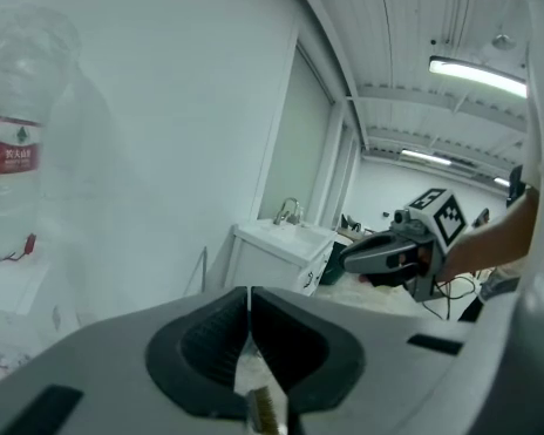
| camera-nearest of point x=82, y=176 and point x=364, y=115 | point x=82, y=176 |
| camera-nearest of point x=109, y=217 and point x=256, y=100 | point x=109, y=217 |
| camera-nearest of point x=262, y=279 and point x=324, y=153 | point x=262, y=279 |
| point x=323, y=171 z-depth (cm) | 276.3 |
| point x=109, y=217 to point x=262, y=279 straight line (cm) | 91.2 |
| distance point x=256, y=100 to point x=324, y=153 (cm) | 201.7 |
